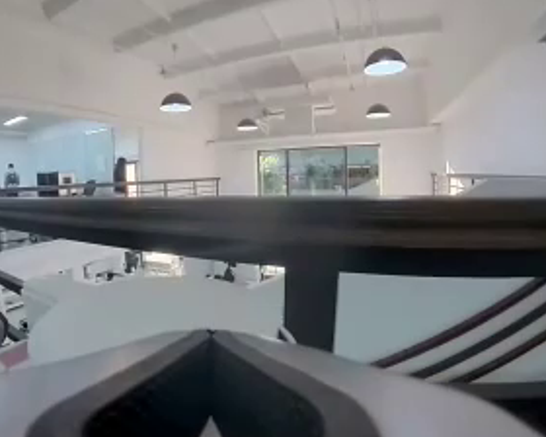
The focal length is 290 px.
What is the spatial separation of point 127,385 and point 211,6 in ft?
16.160

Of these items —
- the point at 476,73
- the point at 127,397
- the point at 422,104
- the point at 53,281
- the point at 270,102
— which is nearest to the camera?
the point at 127,397

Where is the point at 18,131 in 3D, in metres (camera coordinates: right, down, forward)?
(-4.354, -1.449, 3.720)

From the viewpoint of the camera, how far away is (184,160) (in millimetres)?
6003

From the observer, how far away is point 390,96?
18.543 ft

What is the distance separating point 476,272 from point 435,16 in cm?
566.2

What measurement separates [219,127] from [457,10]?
4.881 m

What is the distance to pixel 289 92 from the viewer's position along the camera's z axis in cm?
604.1

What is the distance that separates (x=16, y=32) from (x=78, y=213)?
4676 mm

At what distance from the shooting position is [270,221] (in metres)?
0.331

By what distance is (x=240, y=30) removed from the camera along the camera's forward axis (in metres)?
4.440

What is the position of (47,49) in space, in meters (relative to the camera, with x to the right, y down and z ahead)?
(-3.321, -2.540, 3.135)

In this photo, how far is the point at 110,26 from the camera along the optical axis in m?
3.694

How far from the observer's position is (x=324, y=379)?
73 mm

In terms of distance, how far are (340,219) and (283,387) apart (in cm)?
24.7

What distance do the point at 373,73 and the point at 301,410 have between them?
3.925 m

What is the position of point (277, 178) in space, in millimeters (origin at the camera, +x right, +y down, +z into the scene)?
(113, -838, 6156)

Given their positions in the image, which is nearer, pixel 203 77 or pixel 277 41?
pixel 277 41

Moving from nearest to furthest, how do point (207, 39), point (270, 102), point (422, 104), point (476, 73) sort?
point (476, 73), point (207, 39), point (422, 104), point (270, 102)

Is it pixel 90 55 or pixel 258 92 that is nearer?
pixel 90 55

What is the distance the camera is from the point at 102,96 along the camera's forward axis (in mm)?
4199

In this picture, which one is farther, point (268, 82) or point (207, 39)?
point (268, 82)

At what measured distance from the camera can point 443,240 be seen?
0.278m
